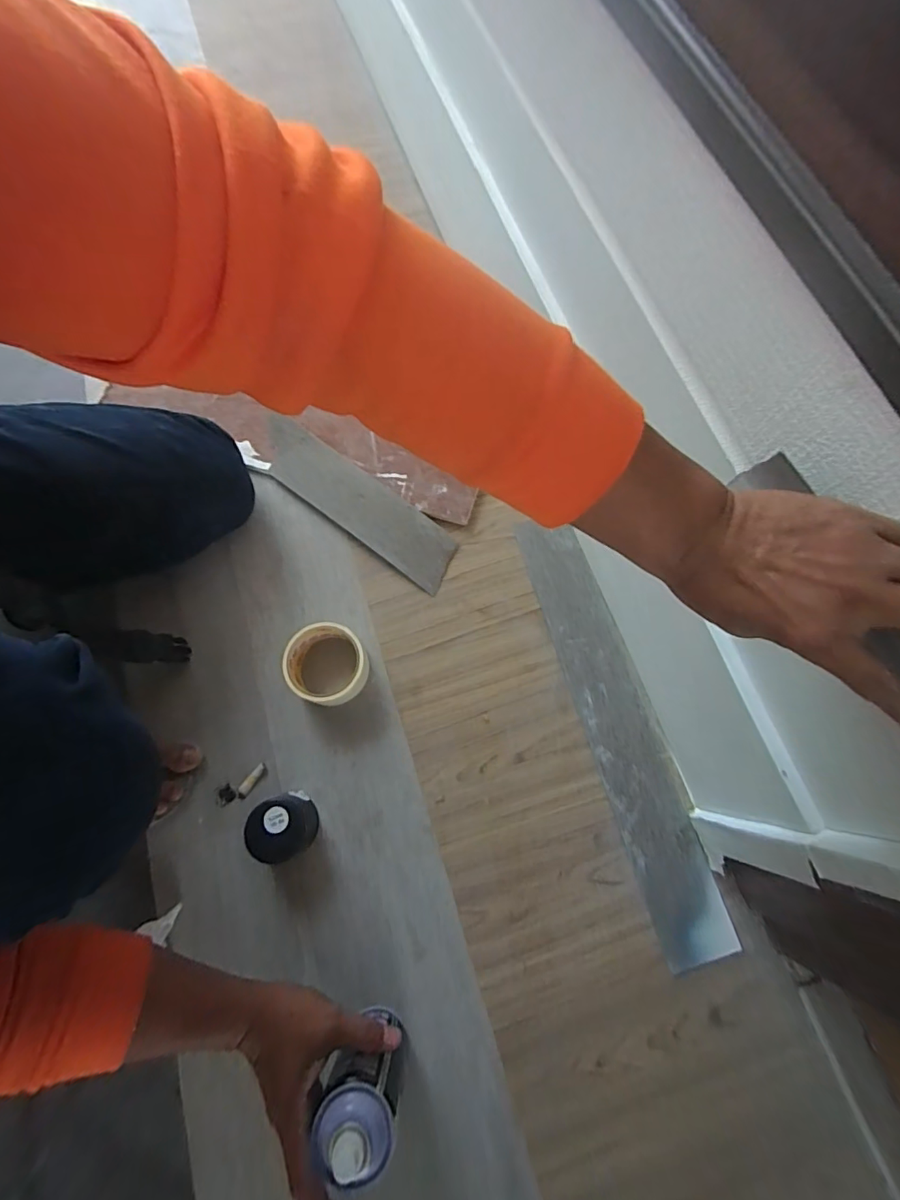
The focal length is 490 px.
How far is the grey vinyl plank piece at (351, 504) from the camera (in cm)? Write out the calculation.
Edge pixels: (269, 433), (448, 569)
Physical size ≈ 30.9 cm
Size in the image = √((448 − 269)² + (569 − 433)²) = 225 px
Depth = focal length × physical size / size in the image = 490 × 30.9 / 225 = 67.3 cm
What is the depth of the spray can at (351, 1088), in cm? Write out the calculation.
Edge pixels: (368, 1008), (341, 1192)
Physical size ≈ 15.7 cm
Size in the image = √((368 − 341)² + (1192 − 1008)²) = 186 px
Depth = focal length × physical size / size in the image = 490 × 15.7 / 186 = 41.4 cm
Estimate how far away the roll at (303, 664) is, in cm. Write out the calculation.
Edge pixels: (281, 664), (370, 664)
Physical size ≈ 10.5 cm
Size in the image = 370 − 281 = 89 px
Depth = focal length × physical size / size in the image = 490 × 10.5 / 89 = 57.8 cm
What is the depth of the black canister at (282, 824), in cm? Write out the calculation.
Edge pixels: (243, 828), (319, 828)
Physical size ≈ 8.2 cm
Size in the image = 319 − 243 = 76 px
Depth = focal length × physical size / size in the image = 490 × 8.2 / 76 = 52.9 cm
